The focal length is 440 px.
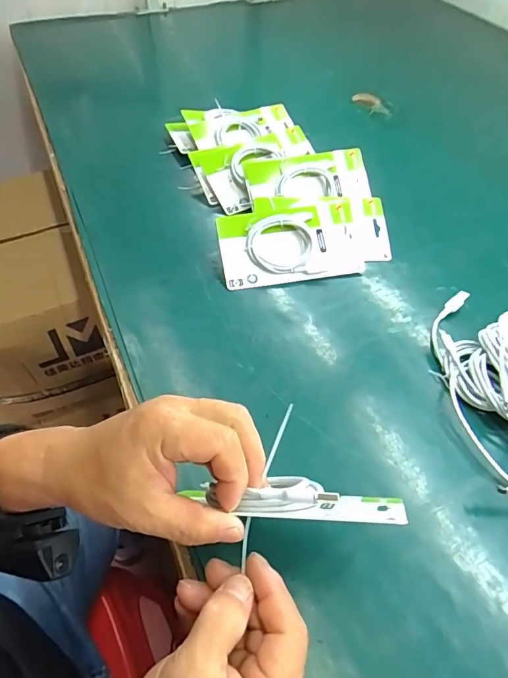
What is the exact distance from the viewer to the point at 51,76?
1.27m

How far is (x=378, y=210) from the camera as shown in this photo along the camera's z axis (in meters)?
0.61

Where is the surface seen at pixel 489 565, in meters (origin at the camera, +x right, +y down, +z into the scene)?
(0.188, 0.181, 0.350)

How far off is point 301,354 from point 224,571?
25.5 cm

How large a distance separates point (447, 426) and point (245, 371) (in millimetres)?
209

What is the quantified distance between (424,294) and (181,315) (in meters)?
0.30

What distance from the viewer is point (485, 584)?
0.34 metres

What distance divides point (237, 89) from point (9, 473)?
1.47m

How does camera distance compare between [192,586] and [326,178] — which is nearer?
[192,586]

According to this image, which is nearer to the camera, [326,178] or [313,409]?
[313,409]

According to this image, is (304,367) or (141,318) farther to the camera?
(141,318)

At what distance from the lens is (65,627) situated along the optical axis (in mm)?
467

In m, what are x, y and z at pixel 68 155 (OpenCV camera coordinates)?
(-0.432, -0.427, 1.014)

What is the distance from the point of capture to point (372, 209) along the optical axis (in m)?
0.61

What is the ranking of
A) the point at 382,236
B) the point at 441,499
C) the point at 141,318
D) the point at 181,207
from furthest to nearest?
the point at 181,207
the point at 382,236
the point at 141,318
the point at 441,499

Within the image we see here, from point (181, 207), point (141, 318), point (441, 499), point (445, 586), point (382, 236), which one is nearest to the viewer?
point (445, 586)

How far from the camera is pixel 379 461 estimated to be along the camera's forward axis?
0.40 m

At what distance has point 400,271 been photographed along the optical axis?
0.57 metres

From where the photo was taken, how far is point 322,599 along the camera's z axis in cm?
33.2

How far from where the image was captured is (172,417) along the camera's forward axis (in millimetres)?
254

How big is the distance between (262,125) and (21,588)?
0.72 m

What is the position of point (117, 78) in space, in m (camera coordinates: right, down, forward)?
(-0.407, -0.776, 1.302)

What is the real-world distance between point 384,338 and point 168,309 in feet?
0.84
